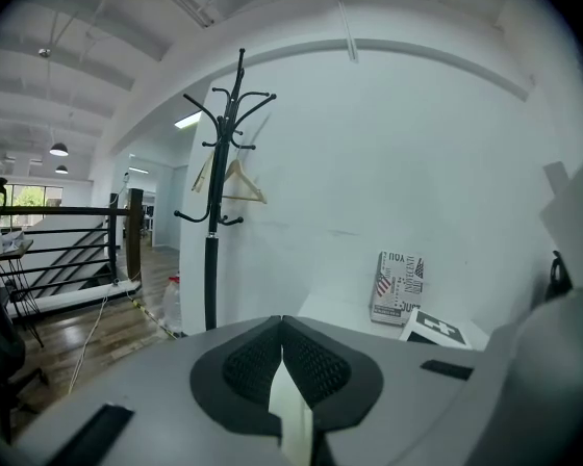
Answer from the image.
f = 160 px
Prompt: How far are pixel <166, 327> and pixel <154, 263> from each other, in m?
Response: About 1.944m.

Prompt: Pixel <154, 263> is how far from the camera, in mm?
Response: About 2307mm.

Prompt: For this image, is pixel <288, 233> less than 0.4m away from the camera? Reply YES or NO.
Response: NO.

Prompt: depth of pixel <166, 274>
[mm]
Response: About 2035mm.

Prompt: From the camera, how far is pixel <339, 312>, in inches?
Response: About 21.1in.

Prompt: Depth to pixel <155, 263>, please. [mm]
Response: About 2315mm.

